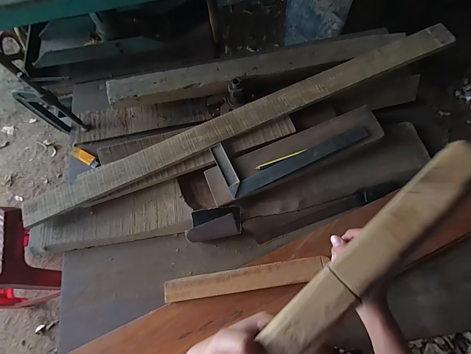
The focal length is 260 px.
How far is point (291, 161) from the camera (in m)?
0.514
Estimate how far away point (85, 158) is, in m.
0.604
